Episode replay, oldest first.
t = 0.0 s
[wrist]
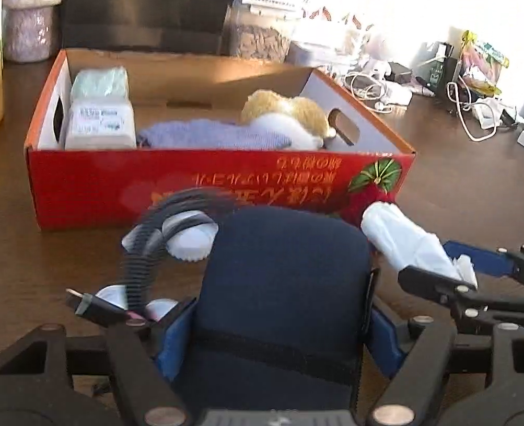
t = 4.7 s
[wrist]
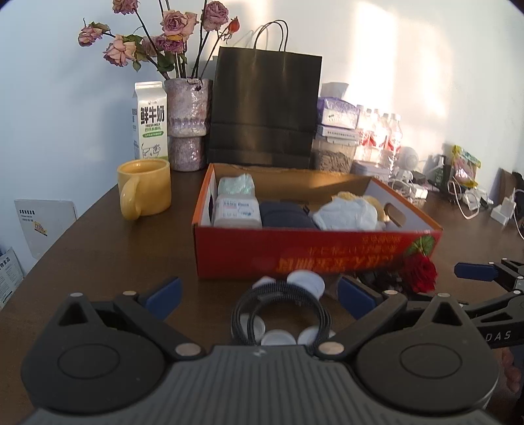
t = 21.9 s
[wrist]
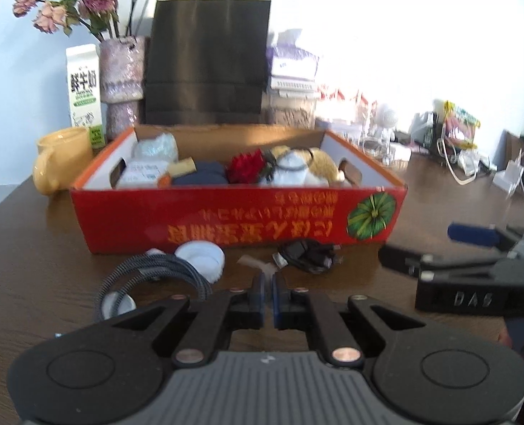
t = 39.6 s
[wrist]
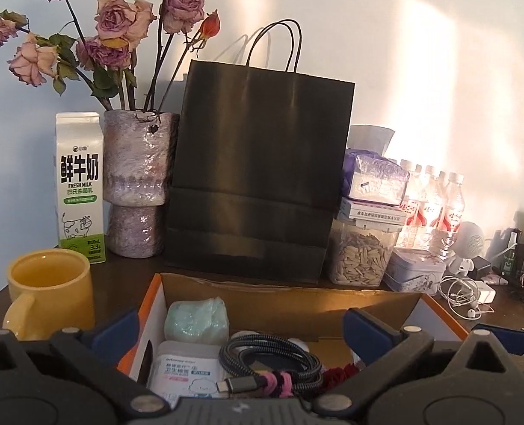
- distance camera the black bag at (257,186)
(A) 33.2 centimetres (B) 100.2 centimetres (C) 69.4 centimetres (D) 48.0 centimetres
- (D)
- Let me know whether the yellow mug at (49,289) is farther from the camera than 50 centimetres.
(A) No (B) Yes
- (A)
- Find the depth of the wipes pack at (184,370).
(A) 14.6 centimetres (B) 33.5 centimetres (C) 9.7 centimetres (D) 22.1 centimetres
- (D)
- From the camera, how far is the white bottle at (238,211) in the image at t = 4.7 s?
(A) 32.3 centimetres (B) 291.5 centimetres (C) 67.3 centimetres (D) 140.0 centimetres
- (A)
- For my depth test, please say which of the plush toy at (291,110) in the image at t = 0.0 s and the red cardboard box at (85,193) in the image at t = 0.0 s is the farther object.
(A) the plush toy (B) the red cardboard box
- (A)
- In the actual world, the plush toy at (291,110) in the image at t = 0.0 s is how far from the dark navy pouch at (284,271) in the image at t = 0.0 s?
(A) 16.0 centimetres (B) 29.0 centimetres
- (B)
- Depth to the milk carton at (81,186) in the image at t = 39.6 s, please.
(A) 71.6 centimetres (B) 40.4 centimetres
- (B)
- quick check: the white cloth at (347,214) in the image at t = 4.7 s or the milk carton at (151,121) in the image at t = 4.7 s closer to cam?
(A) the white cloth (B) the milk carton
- (A)
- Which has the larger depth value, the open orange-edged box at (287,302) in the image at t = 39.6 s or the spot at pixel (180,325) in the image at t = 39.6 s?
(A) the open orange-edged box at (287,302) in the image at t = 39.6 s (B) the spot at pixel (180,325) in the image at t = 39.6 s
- (A)
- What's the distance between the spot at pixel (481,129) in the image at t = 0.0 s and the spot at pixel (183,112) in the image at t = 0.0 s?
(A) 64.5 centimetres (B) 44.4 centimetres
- (A)
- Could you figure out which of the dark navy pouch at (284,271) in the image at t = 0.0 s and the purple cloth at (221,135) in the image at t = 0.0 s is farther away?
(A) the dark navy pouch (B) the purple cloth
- (B)
